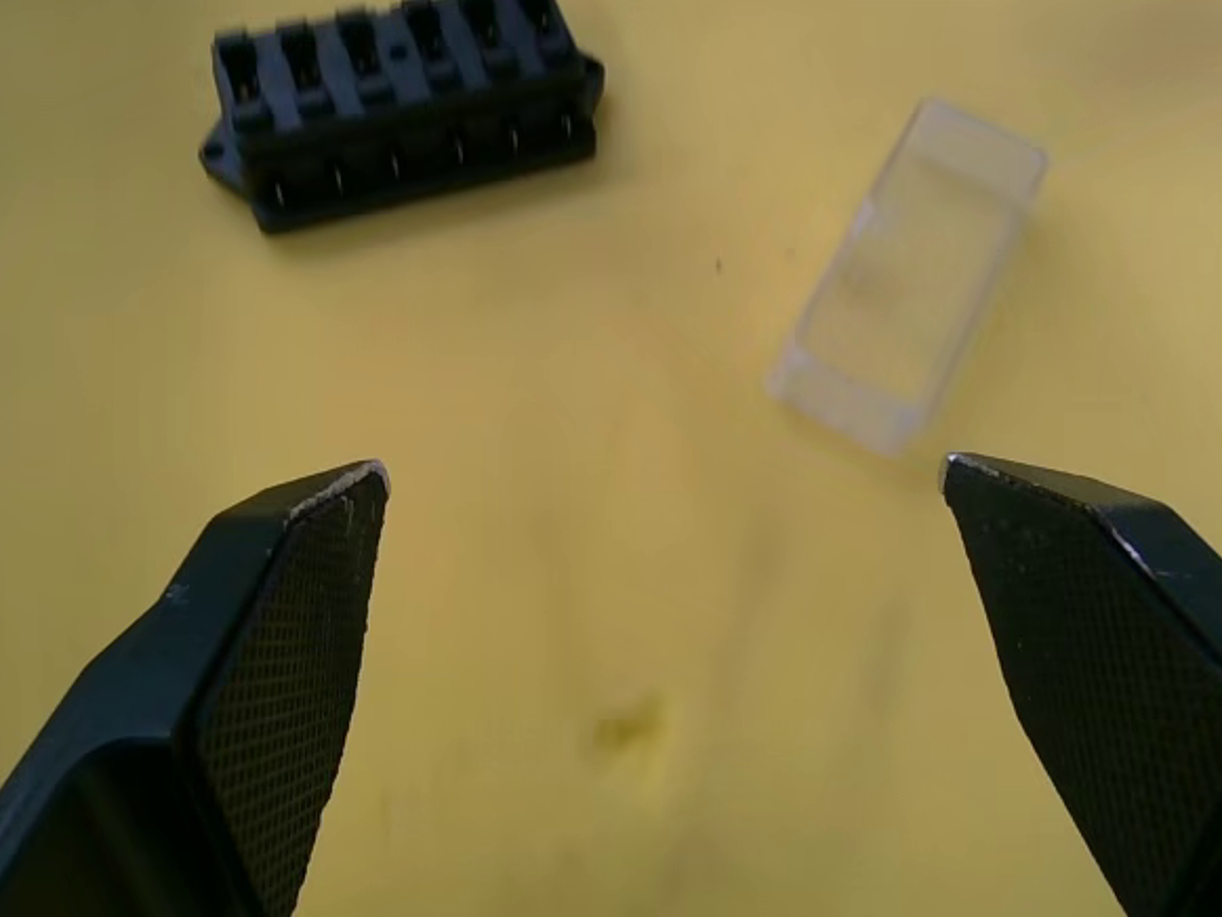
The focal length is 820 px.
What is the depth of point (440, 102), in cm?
19.6
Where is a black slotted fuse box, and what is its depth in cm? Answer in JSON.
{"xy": [356, 110], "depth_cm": 19.3}
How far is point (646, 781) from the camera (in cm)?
16.1
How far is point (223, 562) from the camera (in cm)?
6.8
